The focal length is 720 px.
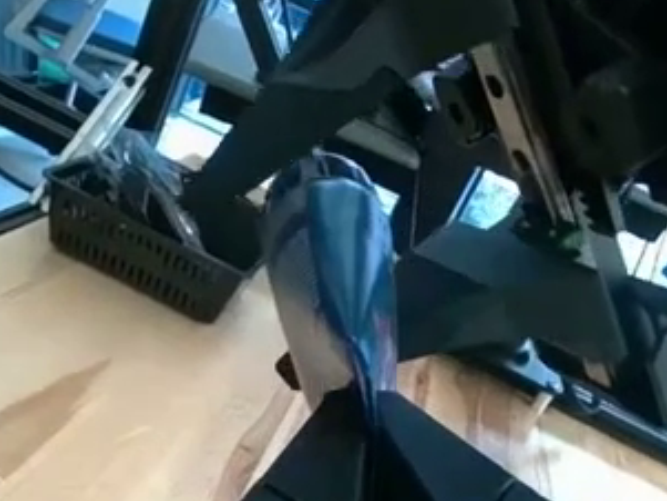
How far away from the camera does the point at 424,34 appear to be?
145mm

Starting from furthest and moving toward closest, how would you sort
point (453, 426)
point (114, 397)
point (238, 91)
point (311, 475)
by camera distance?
point (238, 91)
point (453, 426)
point (114, 397)
point (311, 475)

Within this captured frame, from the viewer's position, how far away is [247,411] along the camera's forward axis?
1.385 feet

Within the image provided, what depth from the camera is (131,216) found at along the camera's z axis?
0.469m

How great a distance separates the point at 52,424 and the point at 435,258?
0.789 ft

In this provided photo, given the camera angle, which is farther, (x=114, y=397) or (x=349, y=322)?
(x=114, y=397)

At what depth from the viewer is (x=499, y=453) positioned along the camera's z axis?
0.510 m

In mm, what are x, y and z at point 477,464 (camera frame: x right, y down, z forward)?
(16, 23, 78)

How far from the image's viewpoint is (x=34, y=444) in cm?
32.7

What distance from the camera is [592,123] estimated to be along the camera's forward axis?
0.533 ft

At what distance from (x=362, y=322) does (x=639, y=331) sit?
0.099 m

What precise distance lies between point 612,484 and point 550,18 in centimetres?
47.7

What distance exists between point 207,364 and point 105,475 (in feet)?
0.421

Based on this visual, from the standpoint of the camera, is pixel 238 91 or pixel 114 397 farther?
pixel 238 91

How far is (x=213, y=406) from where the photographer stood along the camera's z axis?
0.413 m

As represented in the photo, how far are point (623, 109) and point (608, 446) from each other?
507 mm

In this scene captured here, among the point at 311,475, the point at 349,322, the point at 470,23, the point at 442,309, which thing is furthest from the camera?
the point at 442,309

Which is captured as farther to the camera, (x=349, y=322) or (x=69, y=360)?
(x=69, y=360)

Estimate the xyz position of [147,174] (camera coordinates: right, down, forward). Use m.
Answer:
(-0.120, -0.049, 0.463)

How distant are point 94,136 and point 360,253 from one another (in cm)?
49.3

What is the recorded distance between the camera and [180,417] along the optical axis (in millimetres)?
391

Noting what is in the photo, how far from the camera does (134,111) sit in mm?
616

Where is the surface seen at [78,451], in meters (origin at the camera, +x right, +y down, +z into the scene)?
(-0.123, 0.097, 0.336)
